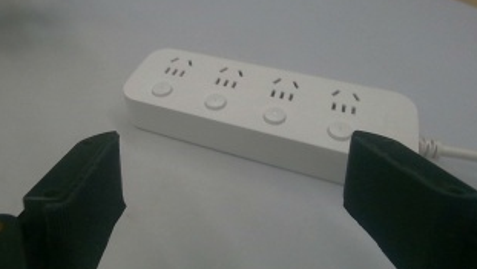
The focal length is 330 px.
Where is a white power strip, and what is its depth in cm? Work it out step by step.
Pixel: (278, 117)
Edges: (124, 89), (416, 147)
Size in the image = sqrt((416 - 124)^2 + (147 - 89)^2) = 298 px
Real size ≈ 19.6 cm
Distance = focal length * real size / size in the image = 330 * 19.6 / 298 = 21.7 cm
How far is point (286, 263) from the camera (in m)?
0.187
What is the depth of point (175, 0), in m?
0.411
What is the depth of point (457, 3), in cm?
37.0
